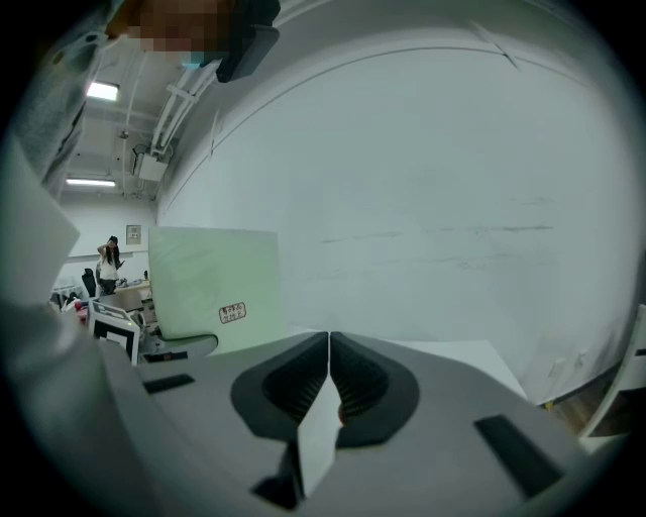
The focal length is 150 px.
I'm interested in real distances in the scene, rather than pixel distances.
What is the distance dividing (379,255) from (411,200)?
9.75 inches

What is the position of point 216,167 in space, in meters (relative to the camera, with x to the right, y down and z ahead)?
(-1.012, -0.830, 1.110)

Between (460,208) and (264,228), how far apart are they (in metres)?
0.933

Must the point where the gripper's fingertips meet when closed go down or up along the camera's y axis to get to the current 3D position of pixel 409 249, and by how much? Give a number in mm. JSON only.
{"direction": "up", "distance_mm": 79}

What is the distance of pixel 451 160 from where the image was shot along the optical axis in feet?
1.400

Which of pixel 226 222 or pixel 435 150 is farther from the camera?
pixel 226 222

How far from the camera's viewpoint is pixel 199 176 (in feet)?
4.253

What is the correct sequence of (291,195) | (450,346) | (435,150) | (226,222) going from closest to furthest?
(450,346)
(435,150)
(291,195)
(226,222)

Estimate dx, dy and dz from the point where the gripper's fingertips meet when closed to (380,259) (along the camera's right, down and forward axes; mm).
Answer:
(219, -45, 473)

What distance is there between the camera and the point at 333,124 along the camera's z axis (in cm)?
61.9

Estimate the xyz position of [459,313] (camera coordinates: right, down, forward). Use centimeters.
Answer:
(50.9, 21.6, 45.1)

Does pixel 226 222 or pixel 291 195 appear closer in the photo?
pixel 291 195

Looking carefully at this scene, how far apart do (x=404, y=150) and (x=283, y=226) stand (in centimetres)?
66.3

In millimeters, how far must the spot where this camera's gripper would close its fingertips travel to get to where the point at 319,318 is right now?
656

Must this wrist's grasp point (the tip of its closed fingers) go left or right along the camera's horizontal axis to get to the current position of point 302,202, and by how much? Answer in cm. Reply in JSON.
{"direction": "left", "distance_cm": 11.0}

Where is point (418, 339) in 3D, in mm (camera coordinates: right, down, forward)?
(375, 337, 521)

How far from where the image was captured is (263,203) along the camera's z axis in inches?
32.80

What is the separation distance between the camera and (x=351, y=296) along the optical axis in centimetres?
63.8

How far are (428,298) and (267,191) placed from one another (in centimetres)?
95.7

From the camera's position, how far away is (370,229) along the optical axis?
0.588 metres

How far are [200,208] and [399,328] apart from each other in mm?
1904

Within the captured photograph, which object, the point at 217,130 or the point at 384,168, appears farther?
the point at 217,130

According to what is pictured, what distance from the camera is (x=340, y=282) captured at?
657 millimetres

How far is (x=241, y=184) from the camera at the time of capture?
0.929 meters

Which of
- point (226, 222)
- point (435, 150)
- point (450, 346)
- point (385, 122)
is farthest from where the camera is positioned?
point (226, 222)

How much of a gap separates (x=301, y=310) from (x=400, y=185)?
0.730 meters

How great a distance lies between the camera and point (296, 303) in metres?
0.768
